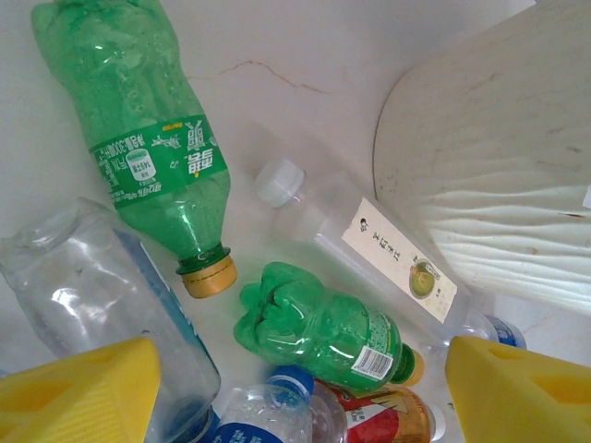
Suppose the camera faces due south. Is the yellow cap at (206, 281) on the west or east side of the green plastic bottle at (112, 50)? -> west
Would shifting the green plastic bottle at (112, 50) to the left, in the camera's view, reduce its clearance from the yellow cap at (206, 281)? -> no
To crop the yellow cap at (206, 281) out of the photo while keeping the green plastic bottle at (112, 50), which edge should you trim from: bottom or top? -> bottom
